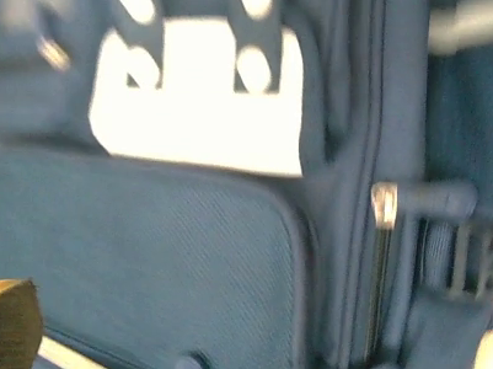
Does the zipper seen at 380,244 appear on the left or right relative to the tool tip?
To reach the zipper seen at 380,244, the hand has to go right.
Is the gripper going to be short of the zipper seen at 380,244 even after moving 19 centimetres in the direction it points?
No.
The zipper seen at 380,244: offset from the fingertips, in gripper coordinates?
The fingertips will meet the zipper seen at 380,244 after a gripper-frame move of 4.3 centimetres to the right, 5.3 centimetres down and 8.6 centimetres forward.
